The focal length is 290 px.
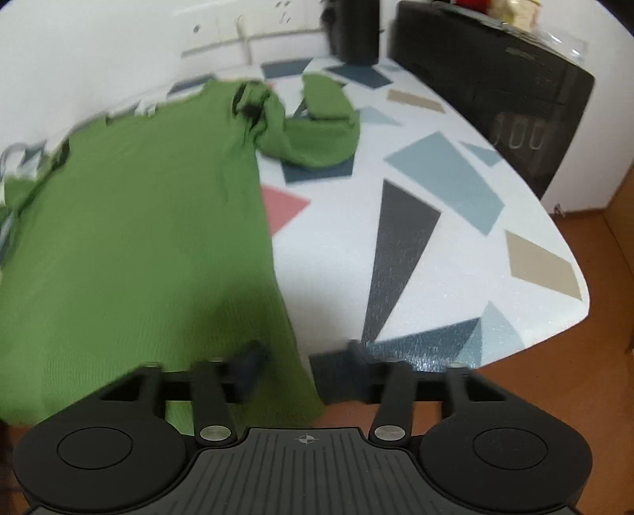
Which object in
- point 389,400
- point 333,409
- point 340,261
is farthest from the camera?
point 340,261

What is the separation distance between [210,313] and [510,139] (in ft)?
1.822

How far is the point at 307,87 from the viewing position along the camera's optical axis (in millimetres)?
337

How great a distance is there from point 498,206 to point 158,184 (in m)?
0.315

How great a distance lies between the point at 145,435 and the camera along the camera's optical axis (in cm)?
4.9

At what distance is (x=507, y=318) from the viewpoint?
172 millimetres

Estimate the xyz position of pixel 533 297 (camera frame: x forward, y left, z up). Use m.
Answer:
(0.178, -0.180, -0.018)

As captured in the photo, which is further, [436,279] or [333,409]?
[436,279]

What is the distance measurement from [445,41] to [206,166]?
0.412 meters

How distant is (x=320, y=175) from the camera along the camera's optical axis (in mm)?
262

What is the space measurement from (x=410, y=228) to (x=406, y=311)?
7.3 cm

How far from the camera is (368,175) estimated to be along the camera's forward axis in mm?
258

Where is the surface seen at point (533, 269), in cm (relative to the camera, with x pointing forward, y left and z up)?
(19.1, -19.2, 0.4)

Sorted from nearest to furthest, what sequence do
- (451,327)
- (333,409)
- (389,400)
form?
(389,400) < (333,409) < (451,327)

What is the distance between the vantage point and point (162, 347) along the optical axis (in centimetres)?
14.6

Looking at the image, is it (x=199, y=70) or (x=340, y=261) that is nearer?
(x=340, y=261)

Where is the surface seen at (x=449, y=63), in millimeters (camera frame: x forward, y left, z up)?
(328, -228, 328)

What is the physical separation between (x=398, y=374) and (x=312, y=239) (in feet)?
0.494

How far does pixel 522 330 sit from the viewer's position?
166mm

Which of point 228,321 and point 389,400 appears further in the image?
point 228,321

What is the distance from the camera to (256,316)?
0.531 ft

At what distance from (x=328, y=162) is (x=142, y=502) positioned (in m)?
0.280

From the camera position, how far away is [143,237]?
19.6 centimetres
